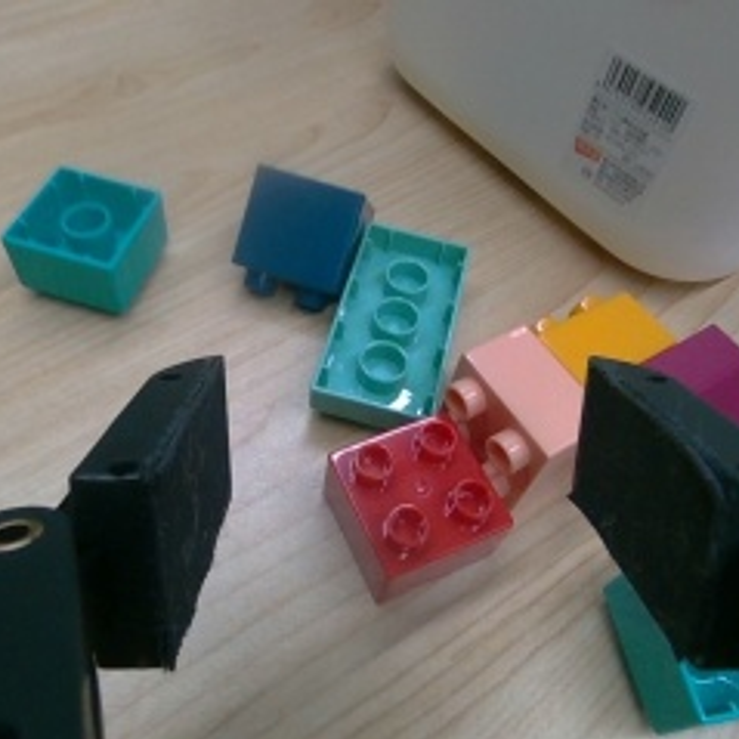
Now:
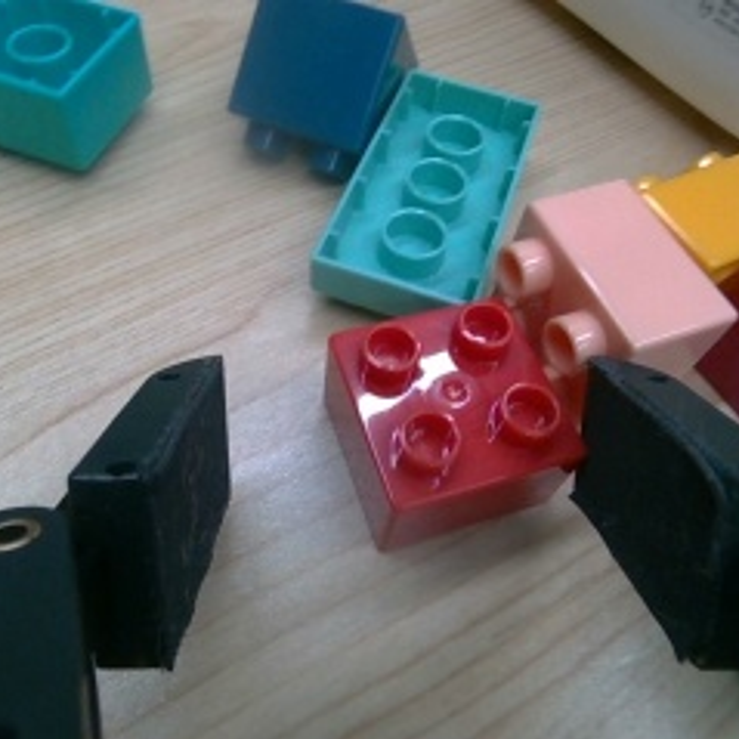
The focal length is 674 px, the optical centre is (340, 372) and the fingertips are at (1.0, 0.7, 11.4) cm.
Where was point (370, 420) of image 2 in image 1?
[361, 511]
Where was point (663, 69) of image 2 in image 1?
[561, 207]
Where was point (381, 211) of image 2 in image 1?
[357, 341]
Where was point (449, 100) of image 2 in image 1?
[401, 244]
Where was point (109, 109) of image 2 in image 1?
[140, 265]
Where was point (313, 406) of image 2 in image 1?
[314, 496]
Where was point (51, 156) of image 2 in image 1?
[94, 302]
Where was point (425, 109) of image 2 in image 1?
[382, 250]
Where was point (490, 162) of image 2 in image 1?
[434, 293]
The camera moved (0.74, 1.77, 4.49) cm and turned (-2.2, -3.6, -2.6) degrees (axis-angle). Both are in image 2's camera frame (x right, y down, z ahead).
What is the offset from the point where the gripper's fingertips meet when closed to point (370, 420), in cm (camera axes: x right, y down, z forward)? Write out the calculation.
In image 1: (361, 511)
Lens distortion: small
Corrected for the turn = (361, 511) rotated by (2.2, 3.6, 2.6) degrees = (397, 486)
Parallax in y = 486 - 420 = 66 px
Pixels from centre = 486 - 372 = 114 px
Depth = (focal length · move down - pixels from centre · move ahead) / parallax = (674 · 1.77 - 114 · 4.49) / 66 = (1192.98 - 511.86) / 66 = 681.12 / 66 = 10.3 cm
Right of the camera = (x - centre x) · depth / focal length = (370 - 340) · 10.3 / 674 = 0.5 cm
Down from the camera = (y - centre y) · depth / focal length = (420 - 372) · 10.3 / 674 = 0.7 cm
From the fingertips = (right, down, depth) - fingertips = (0.5, 0.7, 10.3) - (1.0, 0.7, 11.4) = (-0.5, 0.0, -1.1) cm
Between the fingers? yes
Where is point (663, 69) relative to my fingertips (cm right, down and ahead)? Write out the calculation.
In image 1: (561, 207)
Lens distortion: small
Corrected for the turn = (561, 207) rotated by (2.2, 3.6, 2.6) degrees = (620, 187)
Parallax in y = 187 - 69 = 118 px
Pixels from centre = 187 - 372 = -185 px
Depth = (focal length · move down - pixels from centre · move ahead) / parallax = (674 · 1.77 - (-185) · 4.49) / 118 = (1192.98 - (-830.65)) / 118 = 2023.63 / 118 = 17.1 cm
Right of the camera ≈ 8.3 cm
Down from the camera ≈ -7.8 cm
From the fingertips = (right, down, depth) - fingertips = (8.3, -7.8, 17.1) - (1.0, 0.7, 11.4) = (7.3, -8.5, 5.7) cm
Between the fingers? no
